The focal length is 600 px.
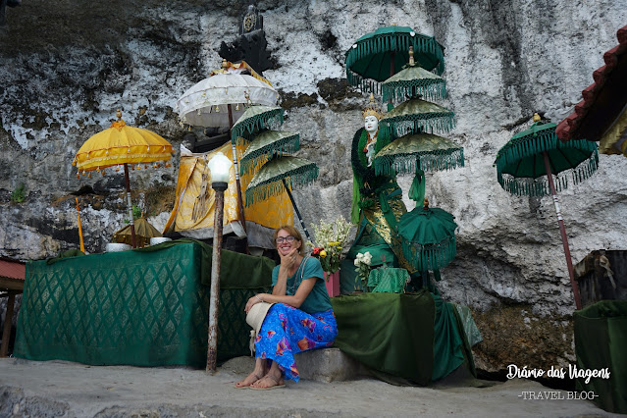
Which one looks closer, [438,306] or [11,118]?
[438,306]

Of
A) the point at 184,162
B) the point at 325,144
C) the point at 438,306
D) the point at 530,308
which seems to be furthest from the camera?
the point at 325,144

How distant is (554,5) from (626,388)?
6848mm

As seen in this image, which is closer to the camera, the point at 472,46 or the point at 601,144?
the point at 601,144

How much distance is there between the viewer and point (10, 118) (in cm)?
1099

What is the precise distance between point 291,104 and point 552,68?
426 centimetres

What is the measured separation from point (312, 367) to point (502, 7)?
6.93 metres

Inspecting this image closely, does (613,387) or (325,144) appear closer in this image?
(613,387)

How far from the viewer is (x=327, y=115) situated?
1038cm

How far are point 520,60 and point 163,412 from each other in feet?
25.5

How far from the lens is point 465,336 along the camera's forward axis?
5.96m

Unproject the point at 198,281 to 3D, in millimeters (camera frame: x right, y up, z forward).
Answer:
(-934, -587, 4906)

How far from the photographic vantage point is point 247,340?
5574 millimetres

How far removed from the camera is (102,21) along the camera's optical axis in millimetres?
10547

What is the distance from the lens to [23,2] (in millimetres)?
9711

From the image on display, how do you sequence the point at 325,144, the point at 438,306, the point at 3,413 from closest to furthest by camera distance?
the point at 3,413, the point at 438,306, the point at 325,144

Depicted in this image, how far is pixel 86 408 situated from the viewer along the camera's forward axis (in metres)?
3.29

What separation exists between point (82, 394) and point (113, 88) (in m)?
8.57

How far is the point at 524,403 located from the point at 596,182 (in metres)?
4.74

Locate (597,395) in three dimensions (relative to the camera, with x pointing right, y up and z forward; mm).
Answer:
(1859, -1225, 3953)

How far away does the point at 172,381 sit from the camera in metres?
4.15

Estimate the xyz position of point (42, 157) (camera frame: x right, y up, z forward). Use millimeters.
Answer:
(-4894, 931, 10898)

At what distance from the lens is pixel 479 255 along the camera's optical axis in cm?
885
